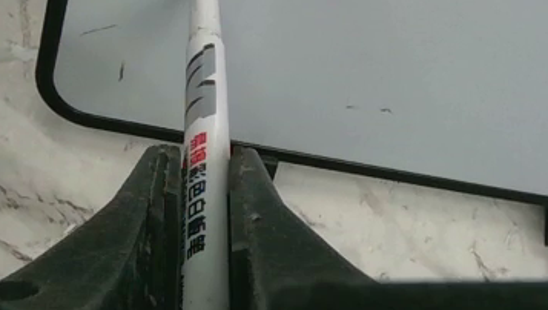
Can you measure pixel column 206, row 32 to pixel column 382, row 269 (centimeters)? Answer in JSON.
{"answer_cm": 15.5}
the camera and pixel column 382, row 269 more than 15 cm apart? Answer in JSON.
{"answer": true}
Distance of pixel column 223, row 132 from the lens (centimeters)? Answer in JSON.
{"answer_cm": 14.5}
Need the camera-distance difference: pixel column 444, row 171 minus pixel column 99, row 51. Measure in centimeters. Answer in JSON.
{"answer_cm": 5.8}
What distance is pixel column 140, row 249 from the camera at (centimeters)? Answer in JSON.
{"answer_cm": 9.0}
Give the depth of pixel column 89, row 20 relative to the camera. Measure in centimeters. Answer in JSON.
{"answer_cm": 19.9}
Depth to pixel column 206, row 32, please. Measure in centimeters. Answer in JSON.
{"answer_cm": 16.7}
Judging from the image, how far is pixel column 89, row 20 from pixel column 140, row 249 (centimeters)? Answer in JSON.
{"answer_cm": 12.8}
